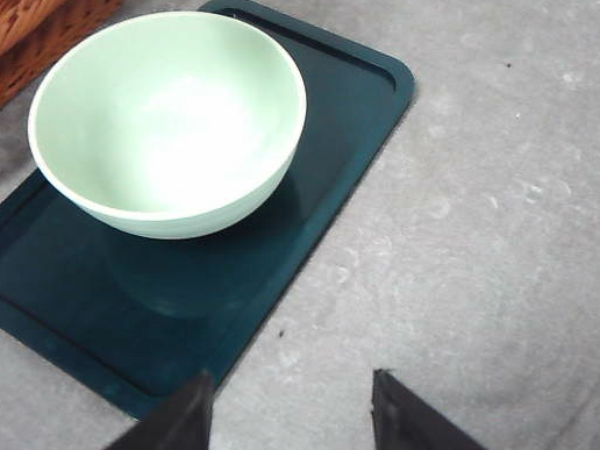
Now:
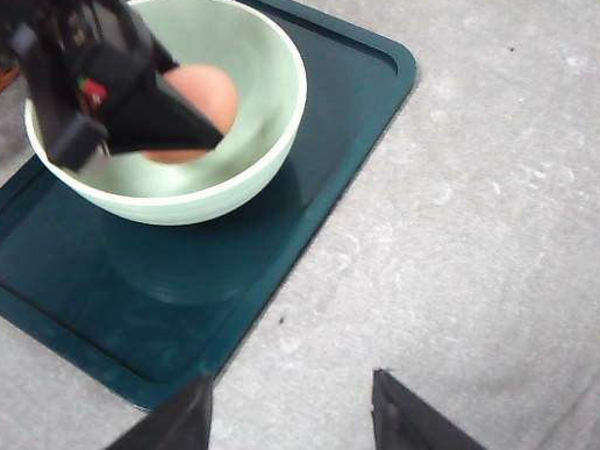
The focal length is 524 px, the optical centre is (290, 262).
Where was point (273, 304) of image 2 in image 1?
[273, 317]
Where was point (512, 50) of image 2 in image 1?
[509, 66]
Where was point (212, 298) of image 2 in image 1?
[212, 311]
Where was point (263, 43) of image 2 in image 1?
[263, 61]
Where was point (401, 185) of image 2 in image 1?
[400, 199]
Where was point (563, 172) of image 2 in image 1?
[560, 187]
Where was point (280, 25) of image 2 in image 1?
[280, 42]
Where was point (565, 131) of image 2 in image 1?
[562, 147]
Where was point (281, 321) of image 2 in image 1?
[281, 334]
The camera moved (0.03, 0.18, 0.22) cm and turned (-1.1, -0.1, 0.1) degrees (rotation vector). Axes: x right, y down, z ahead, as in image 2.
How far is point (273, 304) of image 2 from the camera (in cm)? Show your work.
In image 1: (273, 317)
Lens distortion: small
Without the rotation = (273, 317) rotated by (1.1, 0.1, -0.1) degrees = (274, 307)
Disparity in y = 307 - 304 = 3 px, too small to triangulate
Estimated depth ≈ 27.2 cm
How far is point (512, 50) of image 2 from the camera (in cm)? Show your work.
In image 1: (509, 66)
Lens distortion: small
Without the rotation = (509, 66) rotated by (1.1, 0.1, -0.1) degrees = (511, 54)
Disparity in y = 54 - 50 = 4 px, too small to triangulate
Estimated depth ≈ 35.0 cm
